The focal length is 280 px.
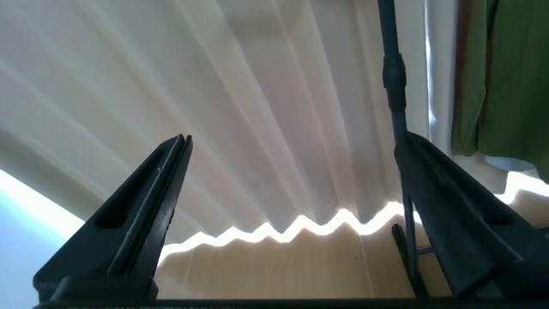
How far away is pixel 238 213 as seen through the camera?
1210mm

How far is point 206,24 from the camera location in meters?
0.609

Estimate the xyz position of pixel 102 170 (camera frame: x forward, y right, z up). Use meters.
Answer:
(0.990, -0.599, -0.057)

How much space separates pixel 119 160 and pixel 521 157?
116.2cm

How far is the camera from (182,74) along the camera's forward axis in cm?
70.0

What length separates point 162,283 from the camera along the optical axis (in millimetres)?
1365

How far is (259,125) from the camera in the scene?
0.836m

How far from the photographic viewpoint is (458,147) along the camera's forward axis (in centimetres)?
82.1

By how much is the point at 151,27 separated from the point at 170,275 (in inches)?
47.41

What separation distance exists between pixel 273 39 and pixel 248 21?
69 mm

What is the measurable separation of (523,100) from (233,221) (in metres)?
1.058

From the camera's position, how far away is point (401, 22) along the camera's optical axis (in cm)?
60.2

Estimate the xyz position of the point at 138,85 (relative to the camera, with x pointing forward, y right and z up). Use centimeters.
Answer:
(72.0, -34.2, 17.8)

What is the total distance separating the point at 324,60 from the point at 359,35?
3.74 inches

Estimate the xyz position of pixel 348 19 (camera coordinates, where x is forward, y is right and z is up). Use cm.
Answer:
(60.8, 17.0, 29.5)

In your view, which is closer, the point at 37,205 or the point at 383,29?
the point at 383,29

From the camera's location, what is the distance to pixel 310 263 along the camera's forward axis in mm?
1167

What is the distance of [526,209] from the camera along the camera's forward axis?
3.116 ft

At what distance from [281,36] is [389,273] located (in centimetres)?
90.3

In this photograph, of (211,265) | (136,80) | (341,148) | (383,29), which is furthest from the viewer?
(211,265)

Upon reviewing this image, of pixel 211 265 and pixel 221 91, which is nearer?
pixel 221 91

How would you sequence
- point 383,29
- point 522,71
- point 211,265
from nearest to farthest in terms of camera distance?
point 383,29
point 522,71
point 211,265

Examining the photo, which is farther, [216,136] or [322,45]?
[216,136]
